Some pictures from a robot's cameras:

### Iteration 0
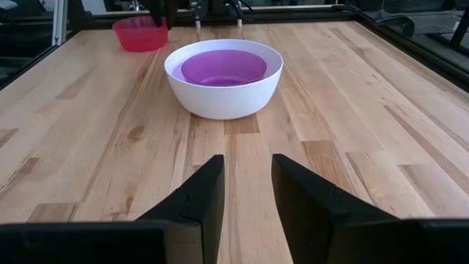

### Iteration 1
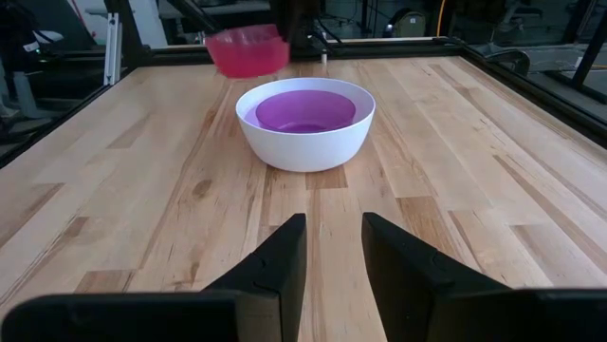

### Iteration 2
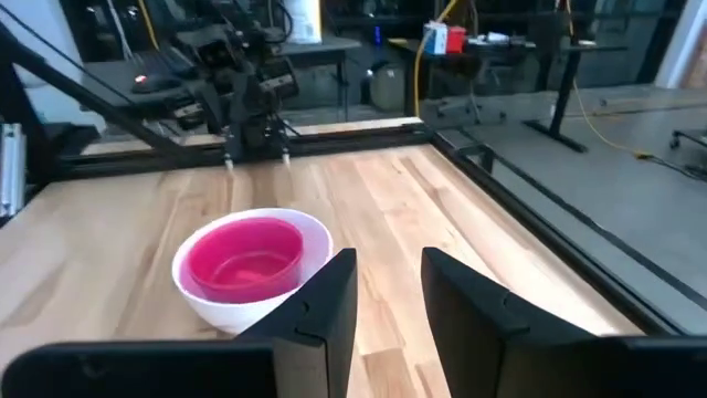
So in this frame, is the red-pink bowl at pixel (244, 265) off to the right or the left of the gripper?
Left.
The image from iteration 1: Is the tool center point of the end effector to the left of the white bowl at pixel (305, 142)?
No.
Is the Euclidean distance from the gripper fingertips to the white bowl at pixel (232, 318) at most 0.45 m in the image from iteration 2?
Yes.
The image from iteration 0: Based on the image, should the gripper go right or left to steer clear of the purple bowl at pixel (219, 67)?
Right.
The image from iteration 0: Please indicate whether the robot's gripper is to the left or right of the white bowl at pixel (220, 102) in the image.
Right.
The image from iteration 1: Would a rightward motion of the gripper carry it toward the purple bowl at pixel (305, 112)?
No.
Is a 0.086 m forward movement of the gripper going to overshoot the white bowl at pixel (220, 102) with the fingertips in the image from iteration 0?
No.
